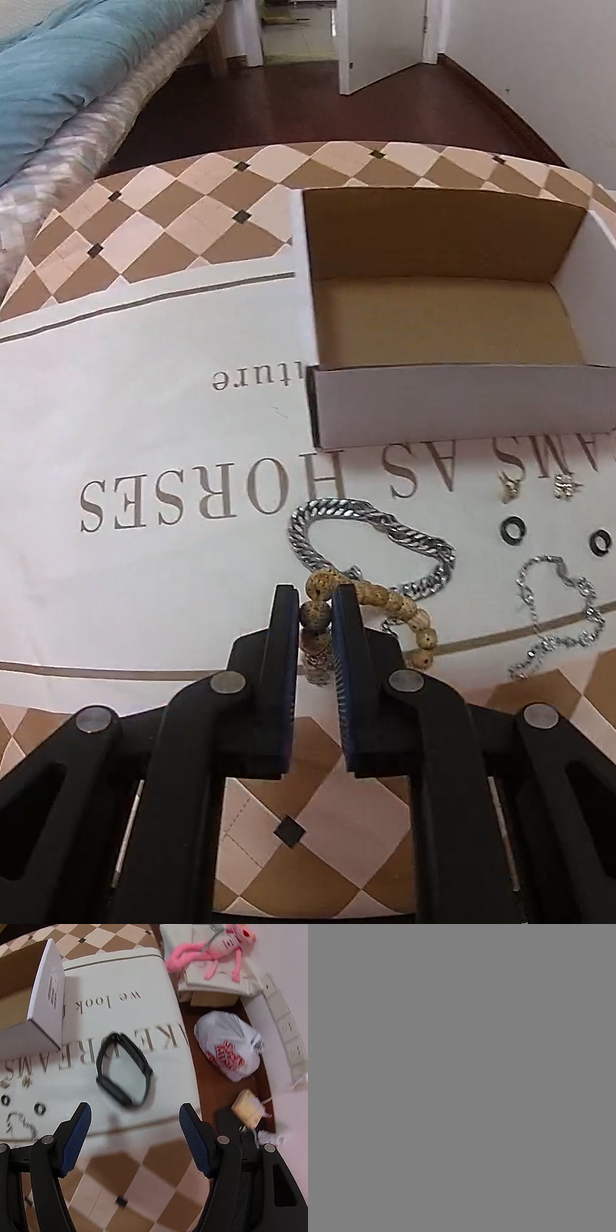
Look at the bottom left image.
**Question:** How wide should I open the fingers to get around the black smartwatch at 125,1073?
(A) 0.8 inches
(B) 1.5 inches
(C) 0.4 inches
(D) 2.7 inches
**Answer:** D

